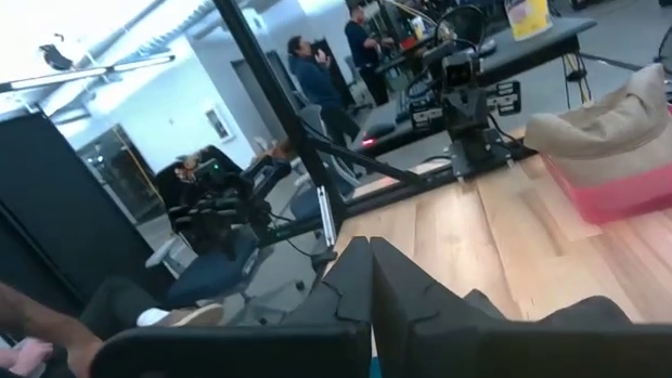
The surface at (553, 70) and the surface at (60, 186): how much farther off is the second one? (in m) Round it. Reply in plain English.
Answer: 1.0m.
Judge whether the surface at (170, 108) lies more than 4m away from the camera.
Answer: yes
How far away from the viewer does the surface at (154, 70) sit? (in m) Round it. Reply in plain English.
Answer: It's 4.8m away.
